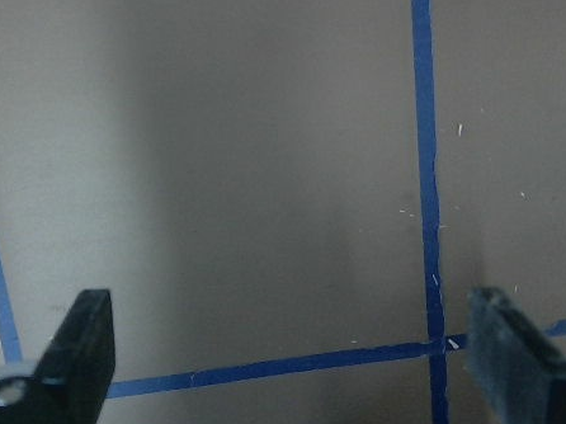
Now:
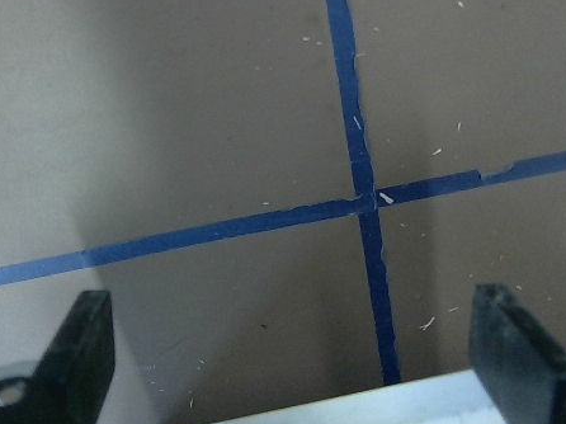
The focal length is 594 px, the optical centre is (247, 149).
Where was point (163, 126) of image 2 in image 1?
[277, 271]
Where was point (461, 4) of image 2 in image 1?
[522, 194]
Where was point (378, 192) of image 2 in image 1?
[447, 338]
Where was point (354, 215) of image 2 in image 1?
[425, 356]
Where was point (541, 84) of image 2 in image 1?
out of view
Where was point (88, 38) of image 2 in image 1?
[229, 197]
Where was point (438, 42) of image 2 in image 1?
[503, 221]
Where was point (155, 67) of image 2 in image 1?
[278, 224]
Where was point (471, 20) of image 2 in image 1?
[529, 207]
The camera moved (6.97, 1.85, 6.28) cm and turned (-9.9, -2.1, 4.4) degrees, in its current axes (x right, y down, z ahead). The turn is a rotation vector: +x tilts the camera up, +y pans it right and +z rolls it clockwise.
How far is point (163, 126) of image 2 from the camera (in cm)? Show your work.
Match in image 1: (277, 271)
Lens distortion: small
Without the rotation = (277, 271) rotated by (9.9, 2.1, -4.4) degrees = (303, 164)
Parallax in x = 303 − 163 = 140 px
Pixels from centre = 303 − 247 = 56 px
Depth = (focal length × move right − pixels from centre × move ahead) ÷ parallax = (594 × 6.97 − 56 × 6.28) ÷ 140 = (4140.18 − 351.68) ÷ 140 = 3788.5 ÷ 140 = 27.1 cm
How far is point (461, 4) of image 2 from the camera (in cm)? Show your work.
Match in image 1: (522, 194)
Lens distortion: small
Without the rotation = (522, 194) rotated by (9.9, 2.1, -4.4) degrees = (549, 68)
Parallax in x = 549 − 461 = 88 px
Pixels from centre = 549 − 247 = 302 px
Depth = (focal length × move right − pixels from centre × move ahead) ÷ parallax = (594 × 6.97 − 302 × 6.28) ÷ 88 = (4140.18 − 1896.56) ÷ 88 = 2243.62 ÷ 88 = 25.5 cm
